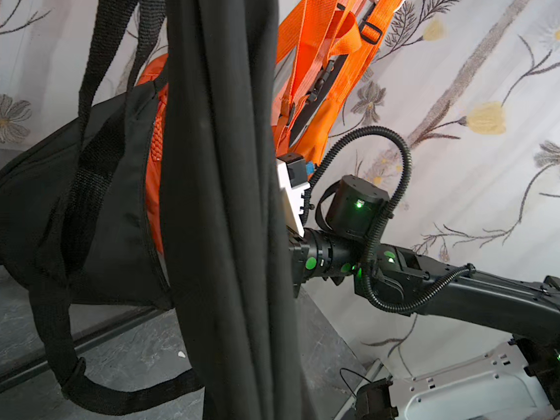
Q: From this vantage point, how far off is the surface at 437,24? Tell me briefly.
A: Looks like 0.733 m.
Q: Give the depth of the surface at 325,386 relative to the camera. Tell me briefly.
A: Approximately 0.689 m.
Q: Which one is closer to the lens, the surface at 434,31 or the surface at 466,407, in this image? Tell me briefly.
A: It's the surface at 466,407.
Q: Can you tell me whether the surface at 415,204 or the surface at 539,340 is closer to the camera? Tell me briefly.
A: The surface at 539,340 is the nearer one.
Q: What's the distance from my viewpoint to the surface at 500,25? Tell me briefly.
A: It's roughly 0.678 m from the lens.
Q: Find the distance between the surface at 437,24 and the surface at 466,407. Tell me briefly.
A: roughly 0.702 m
